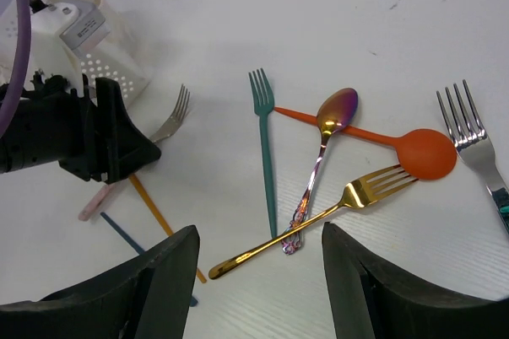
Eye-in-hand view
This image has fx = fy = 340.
A speaker who always confuses left and right asks for 'the left one' of the iridescent spoon at (336, 112) and the orange spoon at (426, 153) in this picture. Which do they actually want, the orange spoon at (426, 153) or the iridescent spoon at (336, 112)?
the orange spoon
With pixel x growing to the right, is the x of the silver fork at (468, 135) minus the x of the teal fork at (263, 97) positive or negative?
positive
Approaching the silver fork at (468, 135) to sweep it over to the iridescent spoon at (336, 112): come at it from the right or left, in camera terms?
right
Which way would you flick the teal fork at (263, 97), right or left from the camera's view, to shrink its gap to the orange spoon at (426, 153)?
right
